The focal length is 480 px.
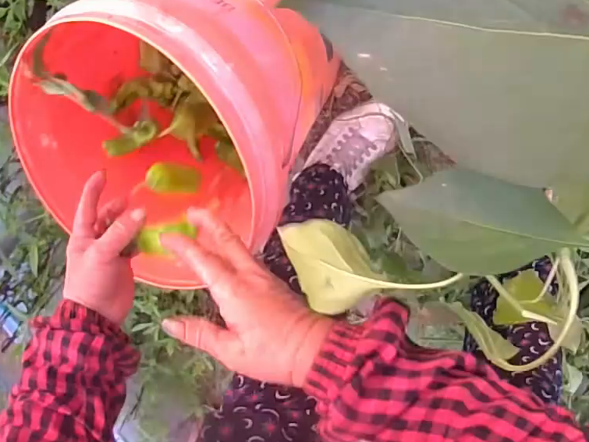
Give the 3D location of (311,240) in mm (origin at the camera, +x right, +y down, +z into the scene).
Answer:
(10, 12, 295)

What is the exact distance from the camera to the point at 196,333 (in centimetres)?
32.5

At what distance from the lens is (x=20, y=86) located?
0.428 m

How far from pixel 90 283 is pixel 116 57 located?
360 mm

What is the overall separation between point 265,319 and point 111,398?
0.161 m

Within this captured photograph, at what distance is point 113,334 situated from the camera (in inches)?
14.13

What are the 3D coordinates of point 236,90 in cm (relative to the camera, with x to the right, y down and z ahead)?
(-4.6, -10.0, 36.5)

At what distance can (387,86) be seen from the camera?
0.131 metres

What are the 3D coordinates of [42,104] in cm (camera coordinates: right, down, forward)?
(-28.5, -11.8, 47.5)

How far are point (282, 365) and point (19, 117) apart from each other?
1.264ft

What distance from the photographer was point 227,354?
0.312 m

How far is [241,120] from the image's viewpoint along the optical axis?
37.0cm

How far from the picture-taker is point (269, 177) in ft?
1.330

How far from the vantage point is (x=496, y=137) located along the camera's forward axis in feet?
0.359

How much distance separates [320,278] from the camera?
0.280 m
